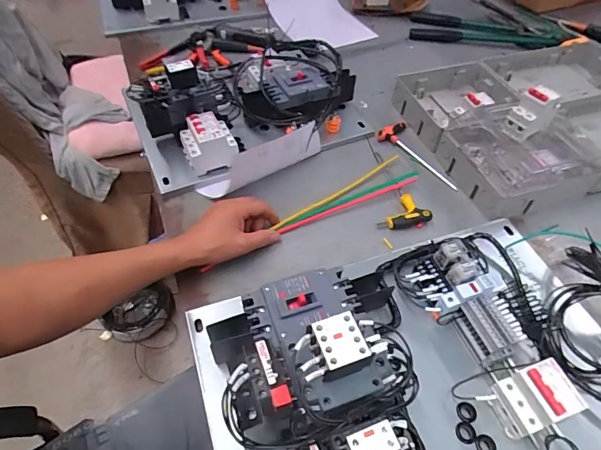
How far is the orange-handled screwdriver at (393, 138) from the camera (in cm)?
73.5
